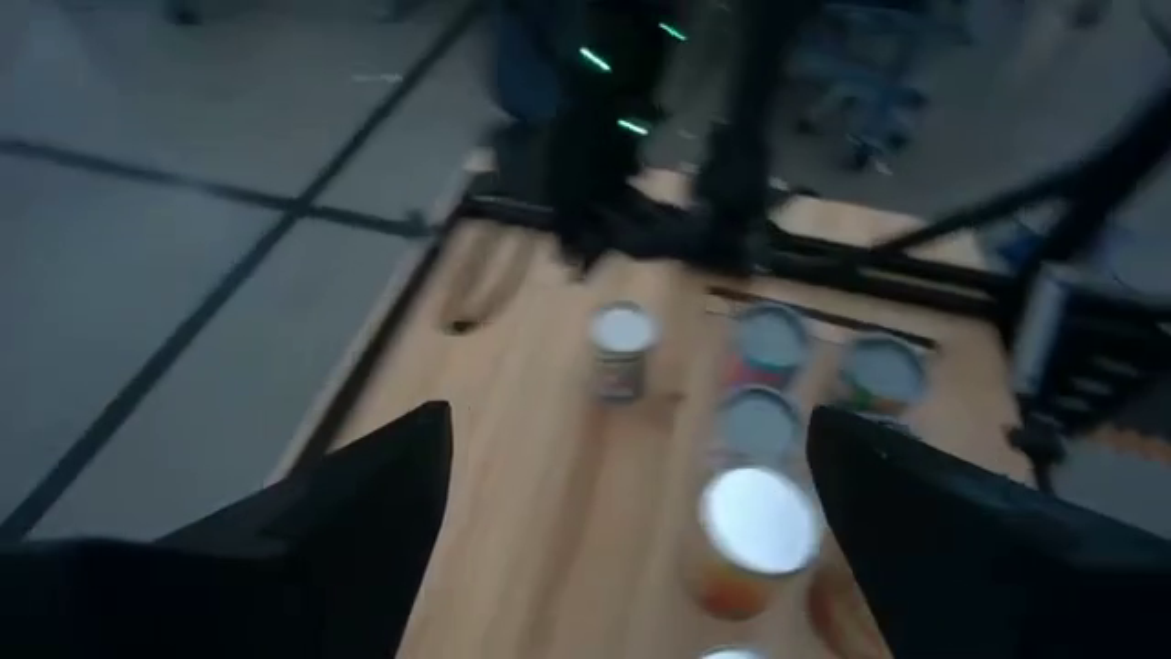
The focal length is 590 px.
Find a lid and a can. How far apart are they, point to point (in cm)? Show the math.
Lid: pixel (758, 515), depth ≈ 33.8 cm
Can: pixel (624, 330), depth ≈ 60.6 cm
Difference across the image ≈ 12.4 cm
Depth difference = 60.6 − 33.8 = 26.8 cm
Total distance = √(difference across the image² + depth difference²) = √(12.4² + 26.8²) = 29.5 cm
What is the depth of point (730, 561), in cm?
32.2
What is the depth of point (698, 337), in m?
0.732
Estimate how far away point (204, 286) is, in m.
1.991
